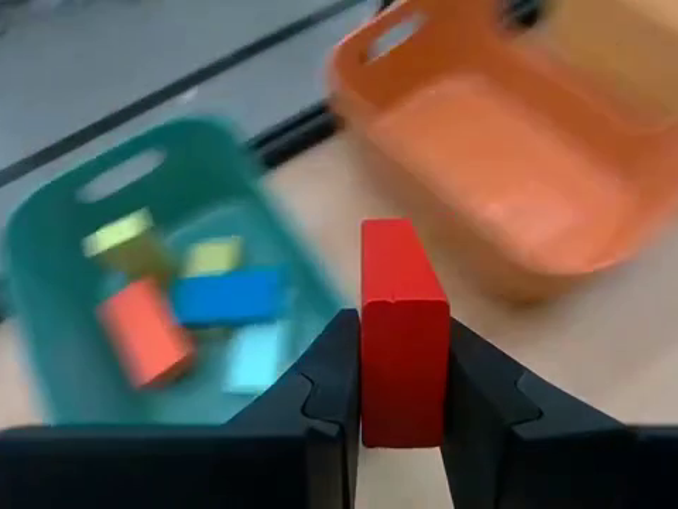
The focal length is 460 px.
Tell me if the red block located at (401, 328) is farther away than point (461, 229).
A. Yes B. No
B.
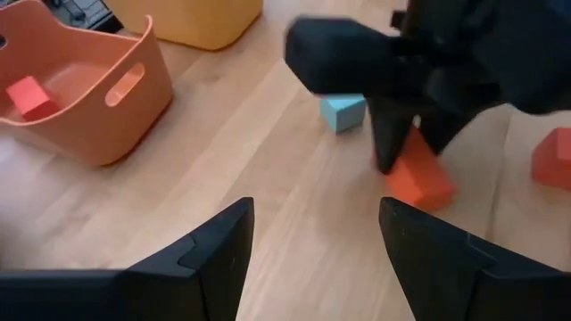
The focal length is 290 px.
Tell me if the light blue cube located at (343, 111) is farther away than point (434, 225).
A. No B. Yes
B.
